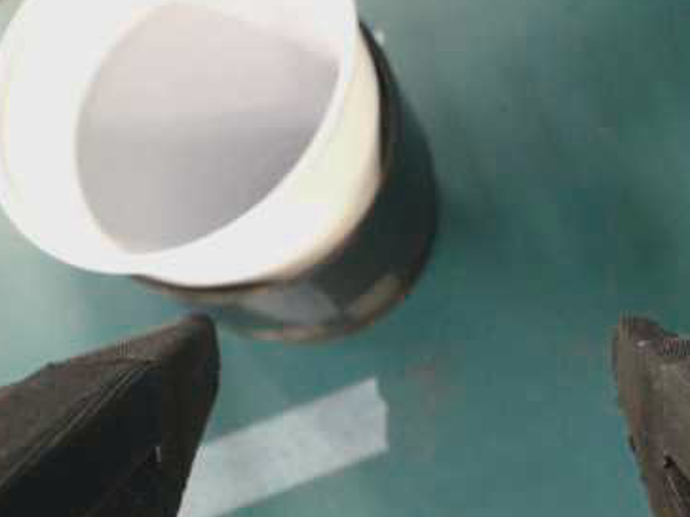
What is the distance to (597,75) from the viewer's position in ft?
1.037

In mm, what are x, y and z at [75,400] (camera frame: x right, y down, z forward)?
(-25, 13, 117)

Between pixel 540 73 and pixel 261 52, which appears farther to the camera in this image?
pixel 540 73

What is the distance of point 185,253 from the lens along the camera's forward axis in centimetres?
22.9

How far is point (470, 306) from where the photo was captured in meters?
0.309

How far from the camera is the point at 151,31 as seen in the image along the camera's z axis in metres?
0.281

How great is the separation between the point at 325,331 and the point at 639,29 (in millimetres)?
112

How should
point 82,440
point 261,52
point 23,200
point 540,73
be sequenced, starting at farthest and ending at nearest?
point 540,73 > point 261,52 > point 23,200 > point 82,440

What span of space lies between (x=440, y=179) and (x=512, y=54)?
3.8cm

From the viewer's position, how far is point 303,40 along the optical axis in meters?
0.280

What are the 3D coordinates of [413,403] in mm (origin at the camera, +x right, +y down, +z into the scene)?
(17, 36, 307)

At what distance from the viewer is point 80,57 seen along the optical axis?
27.4cm

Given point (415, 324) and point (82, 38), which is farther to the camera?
point (415, 324)

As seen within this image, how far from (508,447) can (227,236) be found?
4.17 inches

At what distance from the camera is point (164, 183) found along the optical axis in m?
0.286

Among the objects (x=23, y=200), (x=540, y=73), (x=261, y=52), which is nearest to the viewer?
(x=23, y=200)

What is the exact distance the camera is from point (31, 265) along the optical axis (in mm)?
341

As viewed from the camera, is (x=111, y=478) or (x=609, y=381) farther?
(x=609, y=381)

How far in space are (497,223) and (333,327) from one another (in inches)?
1.96

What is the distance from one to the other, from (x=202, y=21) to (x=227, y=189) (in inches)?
1.50

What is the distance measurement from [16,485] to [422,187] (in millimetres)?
204

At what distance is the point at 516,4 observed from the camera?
32.6 cm

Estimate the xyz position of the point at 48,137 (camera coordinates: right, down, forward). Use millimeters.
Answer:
(-63, -25, 268)
